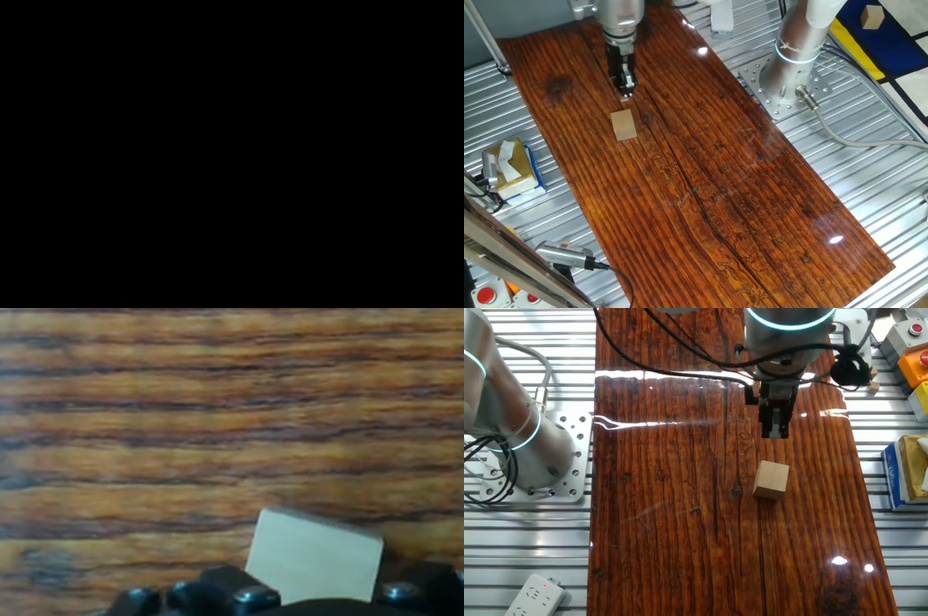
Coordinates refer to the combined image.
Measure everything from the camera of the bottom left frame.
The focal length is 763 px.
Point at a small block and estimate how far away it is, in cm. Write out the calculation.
Pixel: (314, 561)
Opposite edges: (251, 547), (374, 579)
Span in the image = sqrt((374 - 251)^2 + (579 - 547)^2) = 127 px
Real span ≈ 6.0 cm
Depth = focal length * real span / span in the image = 763 * 6.0 / 127 = 36.0 cm
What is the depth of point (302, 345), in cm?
43.1
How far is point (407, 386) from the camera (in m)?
0.426
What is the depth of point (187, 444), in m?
0.425
